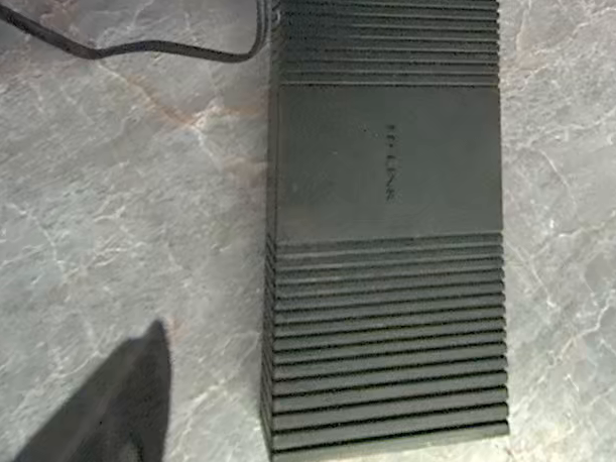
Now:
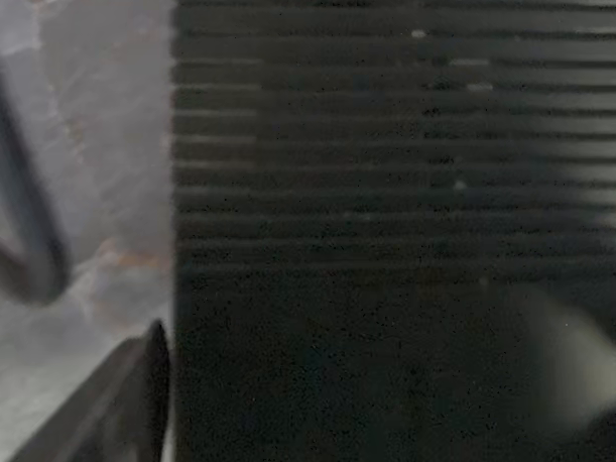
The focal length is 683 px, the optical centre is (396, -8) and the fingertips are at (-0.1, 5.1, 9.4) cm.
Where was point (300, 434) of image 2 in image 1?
[337, 161]
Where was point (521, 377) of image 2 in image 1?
[443, 134]
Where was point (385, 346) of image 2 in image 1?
[377, 118]
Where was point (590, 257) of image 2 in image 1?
[469, 78]
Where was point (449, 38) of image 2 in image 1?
out of view
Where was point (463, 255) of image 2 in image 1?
[411, 76]
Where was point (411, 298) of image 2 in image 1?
[389, 95]
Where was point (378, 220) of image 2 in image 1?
[372, 58]
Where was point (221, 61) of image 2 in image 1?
out of view
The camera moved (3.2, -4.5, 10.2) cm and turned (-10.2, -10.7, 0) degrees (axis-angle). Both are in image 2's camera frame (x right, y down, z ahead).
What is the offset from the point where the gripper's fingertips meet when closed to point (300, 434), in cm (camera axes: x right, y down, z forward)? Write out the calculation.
Match in image 1: (337, 161)
Lens distortion: small
Without the rotation = (337, 161) rotated by (10.2, 10.7, 0) degrees = (465, 36)
Shift in y = 36 - 434 = -398 px
Pixels from centre = 36 - (-8) = 44 px
Depth = (focal length * move down - pixels from centre * move ahead) / shift = (683 * (-4.5) - 44 * 10.2) / (-398) = (-3073.5 - 448.8) / (-398) = -3522.3 / (-398) = 8.8 cm
Right of the camera ~ -1.2 cm
Down from the camera ~ 5.4 cm
Offset = (right, down, depth) - fingertips = (-1.2, 5.4, 8.8) - (-0.1, 5.1, 9.4) = (-1.1, 0.3, -0.6) cm
Would the fingertips close on that exact spot? yes
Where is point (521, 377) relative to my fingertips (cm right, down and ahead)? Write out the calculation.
Match in image 1: (443, 134)
Lens distortion: small
Without the rotation = (443, 134) rotated by (10.2, 10.7, 0) degrees = (572, 12)
Shift in y = 12 - 377 = -365 px
Pixels from centre = 12 - (-8) = 20 px
Depth = (focal length * move down - pixels from centre * move ahead) / shift = (683 * (-4.5) - 20 * 10.2) / (-365) = (-3073.5 - 204) / (-365) = -3277.5 / (-365) = 9.0 cm
Right of the camera ~ 1.6 cm
Down from the camera ~ 4.7 cm
Offset = (right, down, depth) - fingertips = (1.6, 4.7, 9.0) - (-0.1, 5.1, 9.4) = (1.7, -0.4, -0.4) cm
Would the fingertips close on that exact spot? yes
